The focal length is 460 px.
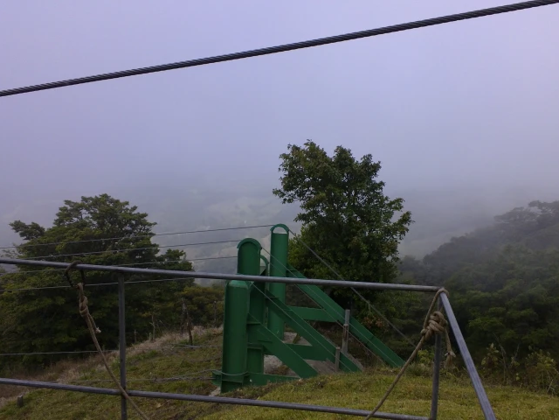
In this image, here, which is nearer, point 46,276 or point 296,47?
point 296,47

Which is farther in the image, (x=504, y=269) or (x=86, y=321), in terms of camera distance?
(x=504, y=269)

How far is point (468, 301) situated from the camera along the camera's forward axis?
14.4 meters

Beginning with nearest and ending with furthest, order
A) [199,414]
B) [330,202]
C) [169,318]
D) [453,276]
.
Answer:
[199,414], [330,202], [453,276], [169,318]

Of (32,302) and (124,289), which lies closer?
(124,289)

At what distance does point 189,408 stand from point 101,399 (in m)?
2.82

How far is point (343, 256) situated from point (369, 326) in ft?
6.98

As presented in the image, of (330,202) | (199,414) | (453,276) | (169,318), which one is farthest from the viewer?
(169,318)

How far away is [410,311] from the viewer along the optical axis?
14405mm

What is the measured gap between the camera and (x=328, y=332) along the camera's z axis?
38.6ft

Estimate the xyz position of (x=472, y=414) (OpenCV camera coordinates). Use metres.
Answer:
(1.74, 1.84, 4.13)

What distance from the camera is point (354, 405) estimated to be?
4475mm

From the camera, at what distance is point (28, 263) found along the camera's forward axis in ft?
6.87

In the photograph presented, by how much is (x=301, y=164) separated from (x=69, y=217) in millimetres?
11212

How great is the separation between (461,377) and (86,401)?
6069mm

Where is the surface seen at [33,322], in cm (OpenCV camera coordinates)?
(-843, 385, 1618)

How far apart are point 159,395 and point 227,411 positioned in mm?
2645

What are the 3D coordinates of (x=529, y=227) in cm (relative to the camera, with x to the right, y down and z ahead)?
(1049, 72, 1907)

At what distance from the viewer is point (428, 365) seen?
284 inches

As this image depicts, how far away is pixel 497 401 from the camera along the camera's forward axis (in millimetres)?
4910

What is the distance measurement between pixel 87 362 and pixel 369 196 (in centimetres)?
968

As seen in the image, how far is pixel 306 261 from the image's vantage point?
14.2m

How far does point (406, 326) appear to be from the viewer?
46.4 ft
